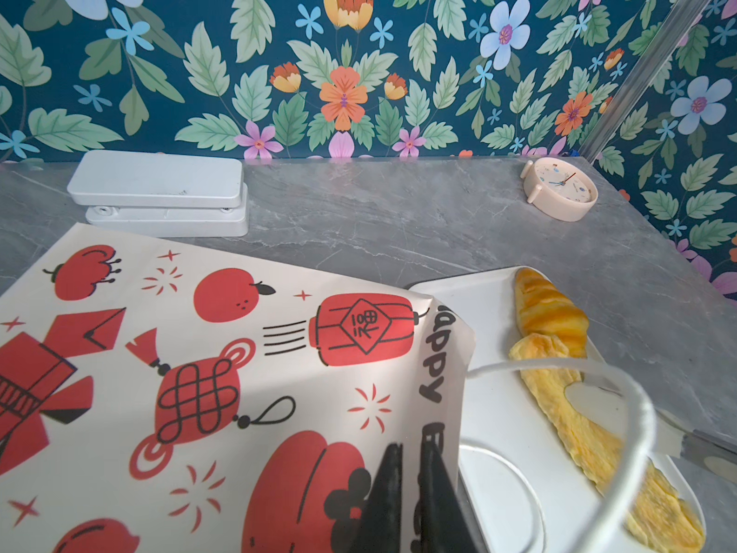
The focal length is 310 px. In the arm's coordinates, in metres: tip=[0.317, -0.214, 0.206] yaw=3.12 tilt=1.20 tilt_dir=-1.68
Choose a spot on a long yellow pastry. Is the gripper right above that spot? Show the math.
Long yellow pastry: pixel (608, 449)
Where the gripper would land: (351, 531)
Gap right in the image ~ 0.218 m
Gap up in the image ~ 0.055 m
Image right, in the arm's axes = (cos(yaw), sin(yaw)) = (cos(3.12), sin(3.12)) = (-1.000, 0.022)
Image up, in the arm's axes = (-sin(yaw), cos(yaw)) = (-0.022, -1.000)
Move = gap right * image right + gap up * image up = 0.218 * (-1.000, 0.022) + 0.055 * (-0.022, -1.000) = (-0.219, -0.050) m
New position = tip + move = (0.317, -0.214) + (-0.219, -0.050) = (0.098, -0.264) m
Distance to move = sqrt((-0.219)**2 + (-0.050)**2) = 0.225 m
Lined up (within 0.02 m)? 0.225 >= 0.02, so no
